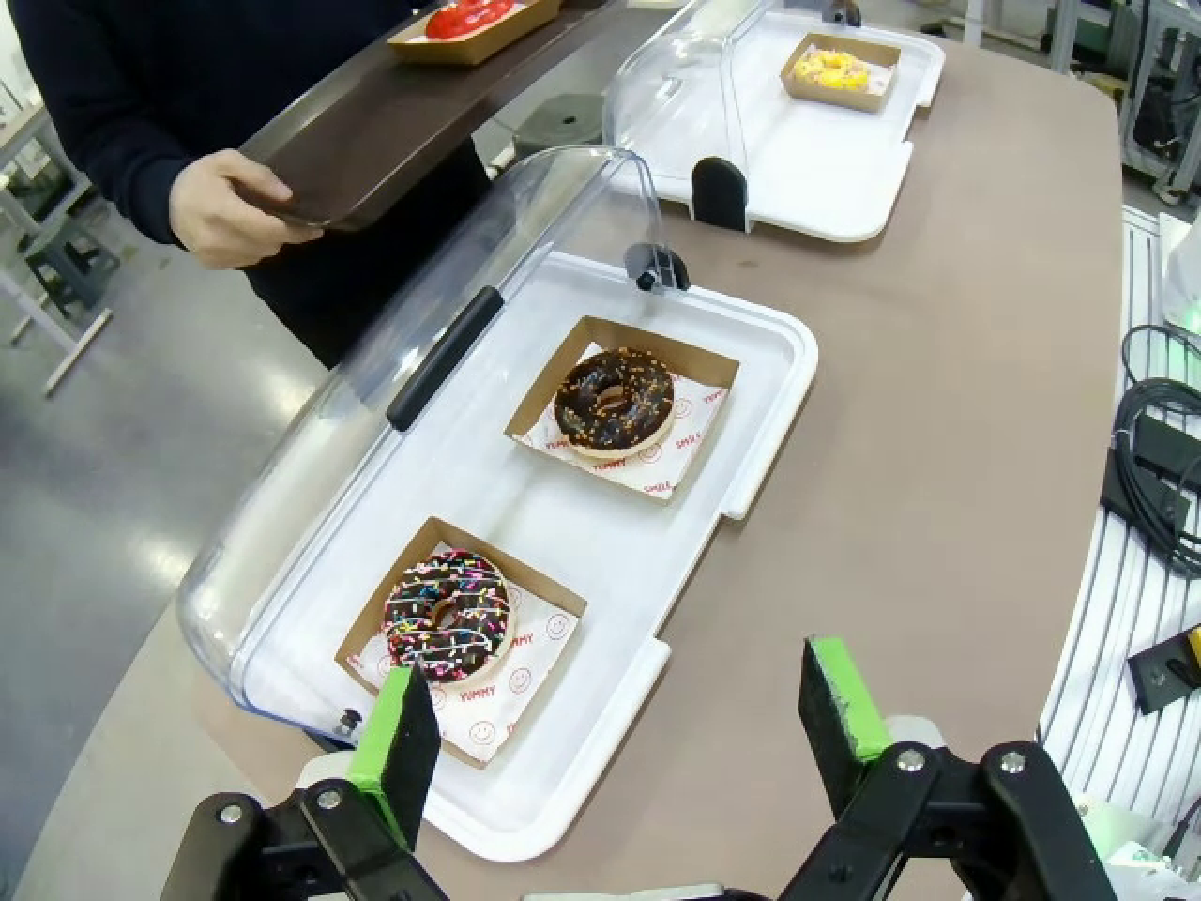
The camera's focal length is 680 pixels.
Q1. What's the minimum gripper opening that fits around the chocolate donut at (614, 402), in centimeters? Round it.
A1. 9

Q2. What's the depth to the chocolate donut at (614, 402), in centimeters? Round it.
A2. 51

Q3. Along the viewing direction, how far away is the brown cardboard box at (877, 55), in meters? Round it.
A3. 0.72

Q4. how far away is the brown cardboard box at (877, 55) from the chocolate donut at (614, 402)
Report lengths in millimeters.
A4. 628

